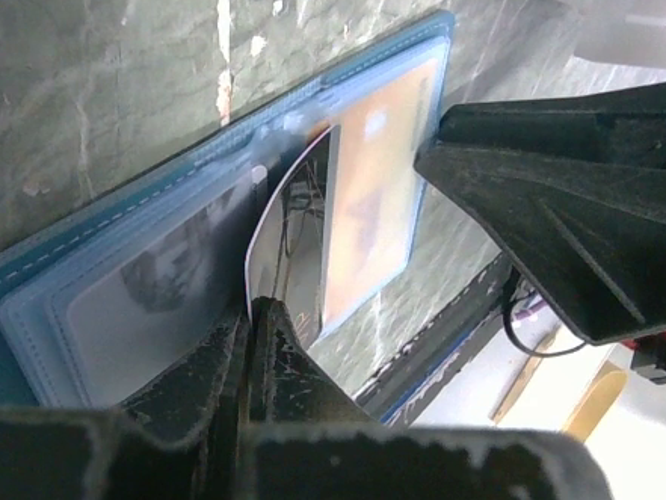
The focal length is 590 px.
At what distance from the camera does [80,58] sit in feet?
0.298

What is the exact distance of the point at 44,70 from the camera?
3.42 inches

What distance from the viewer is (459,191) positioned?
0.189 meters

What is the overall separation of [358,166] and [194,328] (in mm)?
65

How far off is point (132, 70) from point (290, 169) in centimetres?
4.8

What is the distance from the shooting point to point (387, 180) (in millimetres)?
185

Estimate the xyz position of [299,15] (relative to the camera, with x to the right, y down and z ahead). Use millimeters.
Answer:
(-7, -51, 127)

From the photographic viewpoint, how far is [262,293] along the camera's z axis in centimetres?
15.1

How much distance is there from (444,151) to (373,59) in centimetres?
4.3

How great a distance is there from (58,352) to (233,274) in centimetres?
4.7

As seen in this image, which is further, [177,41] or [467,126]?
[467,126]

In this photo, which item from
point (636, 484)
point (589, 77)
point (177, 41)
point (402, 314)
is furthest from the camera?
point (636, 484)

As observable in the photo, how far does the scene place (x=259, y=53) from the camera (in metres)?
0.123

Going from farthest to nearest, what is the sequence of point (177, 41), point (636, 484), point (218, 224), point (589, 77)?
point (636, 484) → point (589, 77) → point (218, 224) → point (177, 41)

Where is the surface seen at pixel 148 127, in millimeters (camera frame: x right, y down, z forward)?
(-35, -23, 109)

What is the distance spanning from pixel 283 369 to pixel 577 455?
0.066 metres

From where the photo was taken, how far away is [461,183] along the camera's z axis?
0.610 ft

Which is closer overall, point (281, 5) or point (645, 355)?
point (281, 5)

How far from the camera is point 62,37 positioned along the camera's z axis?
8.7cm

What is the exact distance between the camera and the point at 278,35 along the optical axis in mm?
125

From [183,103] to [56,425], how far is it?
0.295ft

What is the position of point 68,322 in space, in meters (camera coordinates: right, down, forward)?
(-0.048, 0.013, 0.105)

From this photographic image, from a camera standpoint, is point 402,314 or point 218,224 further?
point 402,314
